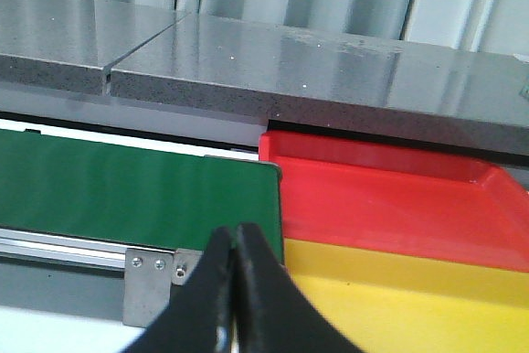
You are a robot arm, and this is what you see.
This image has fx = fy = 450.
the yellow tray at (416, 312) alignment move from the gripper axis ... 147mm right, then 197mm down
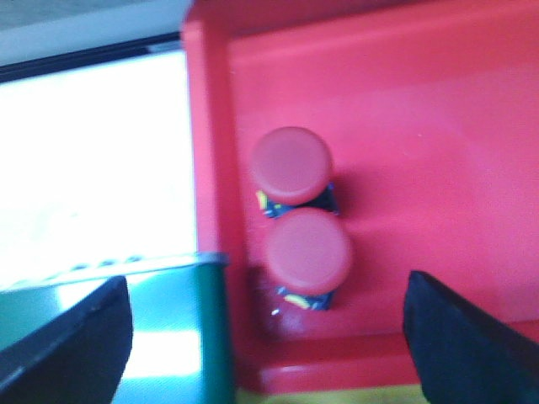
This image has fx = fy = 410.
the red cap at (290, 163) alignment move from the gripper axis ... 7mm right, then 18mm up
